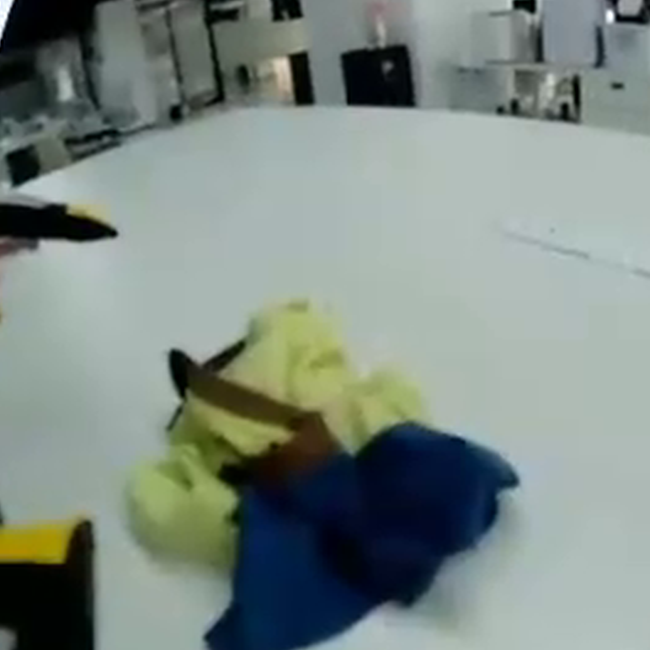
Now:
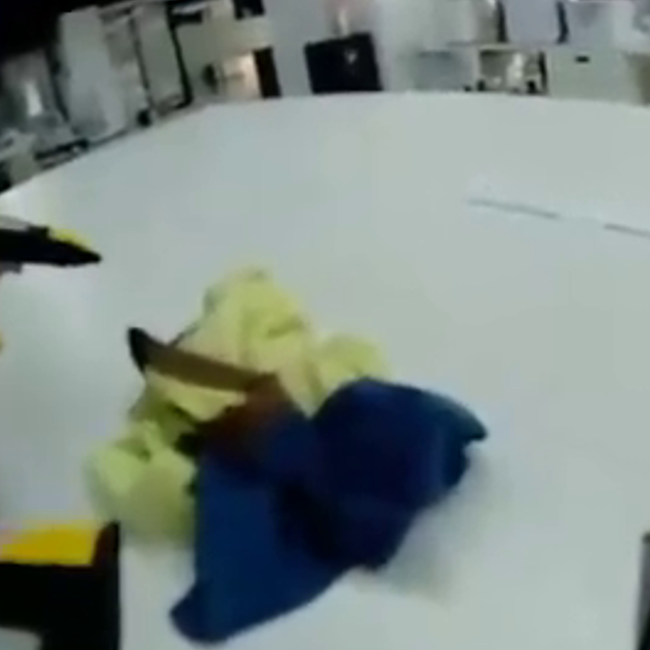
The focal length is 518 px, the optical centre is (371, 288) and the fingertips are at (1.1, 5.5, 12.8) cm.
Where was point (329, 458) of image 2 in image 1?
[368, 498]
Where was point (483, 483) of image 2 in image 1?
[513, 529]
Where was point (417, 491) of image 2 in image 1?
[452, 536]
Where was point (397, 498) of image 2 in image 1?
[431, 542]
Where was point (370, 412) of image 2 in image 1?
[411, 457]
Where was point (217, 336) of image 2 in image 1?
[262, 368]
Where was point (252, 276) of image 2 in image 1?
[294, 307]
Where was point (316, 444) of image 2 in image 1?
[356, 484]
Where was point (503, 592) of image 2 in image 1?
[526, 633]
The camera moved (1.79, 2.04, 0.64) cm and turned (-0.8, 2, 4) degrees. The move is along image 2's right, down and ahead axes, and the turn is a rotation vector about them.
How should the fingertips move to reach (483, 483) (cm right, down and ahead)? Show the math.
Match in image 1: (513, 529)
Lens distortion: too large to triangulate
Depth by eye ≈ 25.1 cm
Right of the camera ≈ 5.8 cm
Down from the camera ≈ 10.1 cm
From the fingertips = (right, down, depth) − fingertips = (5.8, 10.1, 25.1) − (1.1, 5.5, 12.8) = (4.7, 4.6, 12.3) cm
Between the fingers? no
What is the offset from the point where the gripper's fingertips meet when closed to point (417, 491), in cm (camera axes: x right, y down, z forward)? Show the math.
Match in image 1: (452, 536)
Lens distortion: too large to triangulate
Depth by eye ≈ 21.3 cm
Right of the camera ≈ 2.0 cm
Down from the camera ≈ 8.8 cm
From the fingertips = (right, down, depth) − fingertips = (2.0, 8.8, 21.3) − (1.1, 5.5, 12.8) = (0.9, 3.3, 8.5) cm
Between the fingers? no
